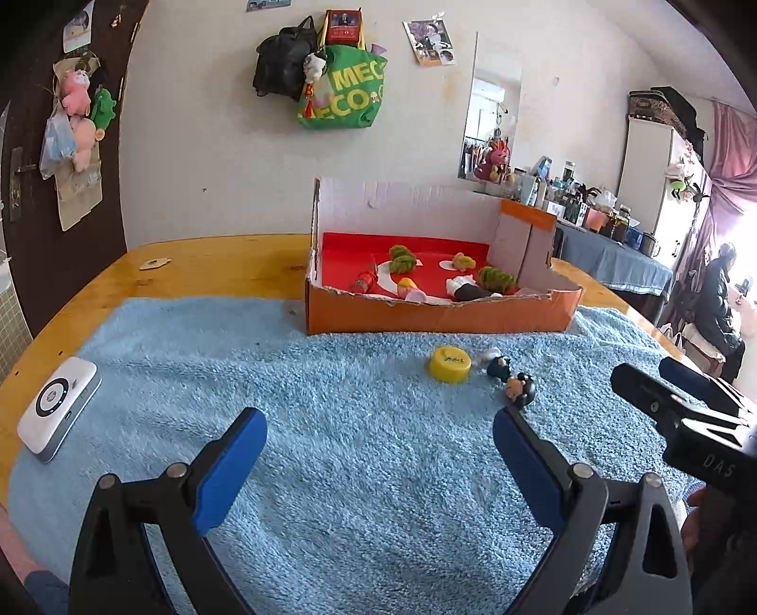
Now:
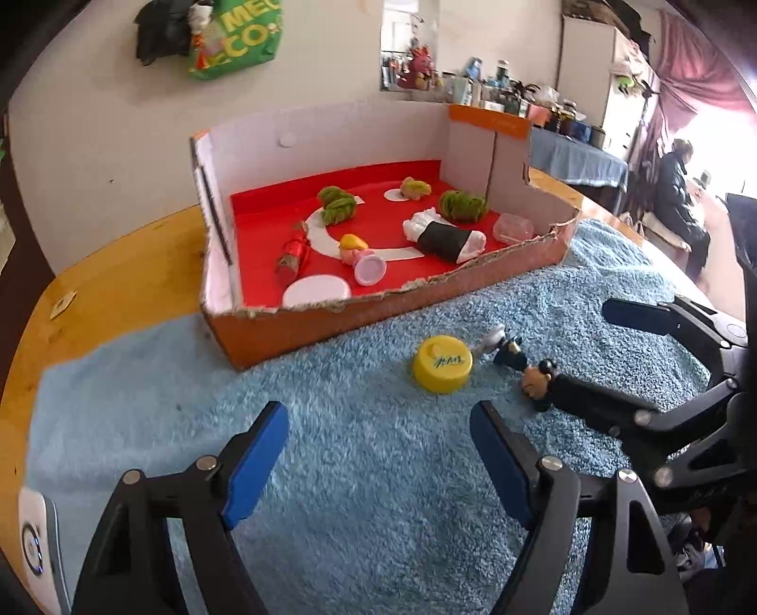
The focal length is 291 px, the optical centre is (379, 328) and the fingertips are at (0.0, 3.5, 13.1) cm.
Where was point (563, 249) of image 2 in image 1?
[567, 319]
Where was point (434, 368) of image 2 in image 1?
[442, 361]
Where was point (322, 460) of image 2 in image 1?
[352, 395]
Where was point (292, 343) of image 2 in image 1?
[353, 326]
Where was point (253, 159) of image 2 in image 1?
[345, 210]
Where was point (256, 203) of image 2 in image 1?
[342, 244]
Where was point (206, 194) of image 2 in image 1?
[315, 218]
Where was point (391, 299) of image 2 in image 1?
[424, 308]
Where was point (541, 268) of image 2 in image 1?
[546, 331]
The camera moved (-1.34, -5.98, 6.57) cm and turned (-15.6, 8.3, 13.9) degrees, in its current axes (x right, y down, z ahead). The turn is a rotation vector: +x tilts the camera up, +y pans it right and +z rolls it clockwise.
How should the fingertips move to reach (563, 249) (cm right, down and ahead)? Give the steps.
Match in image 1: (567, 319)
Lens distortion: noticeable, but triangulation still works here
Without the rotation = (567, 319) rotated by (15.6, -8.3, -13.9) degrees = (505, 201)
Shift in x = 505 - 563 = -58 px
Pixels from centre = 505 - 379 = 126 px
Depth = (focal length · move right - pixels from centre · move ahead) / shift = (291 · (-1.34) - 126 · 6.57) / (-58) = (-389.94 - 827.82) / (-58) = -1217.76 / (-58) = 21.0 cm
Right of the camera ≈ 16.0 cm
Down from the camera ≈ -6.9 cm
From the fingertips = (right, down, depth) - fingertips = (16.0, -6.9, 21.0) - (0.0, 3.5, 13.1) = (16.0, -10.4, 7.9) cm
Would the fingertips close on that exact spot? no
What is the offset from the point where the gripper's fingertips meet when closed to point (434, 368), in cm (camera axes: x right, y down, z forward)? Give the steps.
Match in image 1: (442, 361)
Lens distortion: small
Without the rotation = (442, 361) rotated by (15.6, -8.3, -13.9) degrees = (396, 271)
Shift in y = 271 - 368 = -97 px
Pixels from centre = 271 - 328 = -57 px
Depth = (focal length · move down - pixels from centre · move ahead) / shift = (291 · (-5.98) - (-57) · 6.57) / (-97) = (-1740.18 - (-374.49)) / (-97) = -1365.69 / (-97) = 14.1 cm
Right of the camera = (x - centre x) · depth / focal length = (434 - 379) · 14.1 / 291 = 2.7 cm
Down from the camera = (y - centre y) · depth / focal length = (368 - 328) · 14.1 / 291 = 1.9 cm
From the fingertips = (right, down, depth) - fingertips = (2.7, 1.9, 14.1) - (0.0, 3.5, 13.1) = (2.7, -1.6, 1.0) cm
Would the fingertips close on that exact spot? maybe
